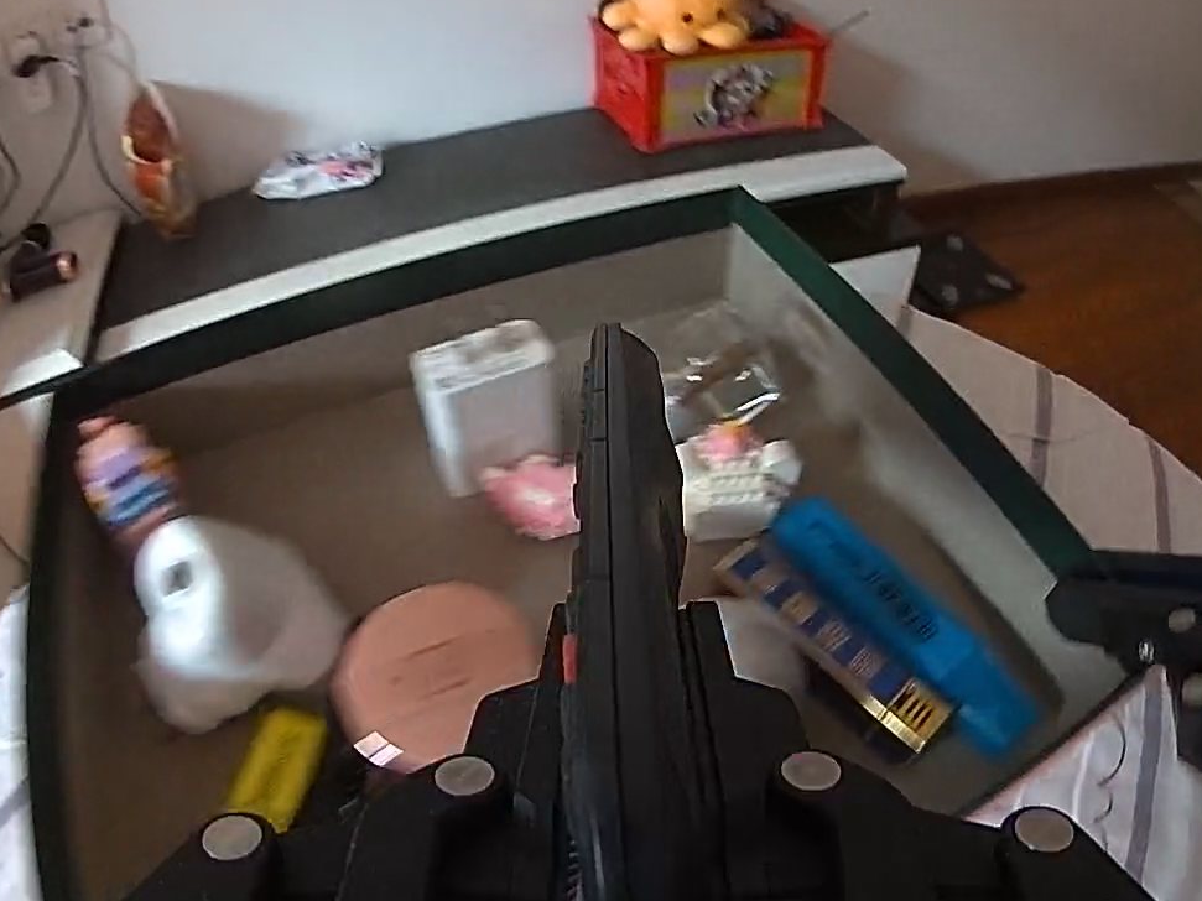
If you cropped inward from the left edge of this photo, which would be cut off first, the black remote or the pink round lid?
the pink round lid
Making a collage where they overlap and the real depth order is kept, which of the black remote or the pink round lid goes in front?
the black remote
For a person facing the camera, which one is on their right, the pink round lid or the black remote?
the pink round lid
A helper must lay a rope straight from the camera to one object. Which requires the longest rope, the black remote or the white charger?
the white charger
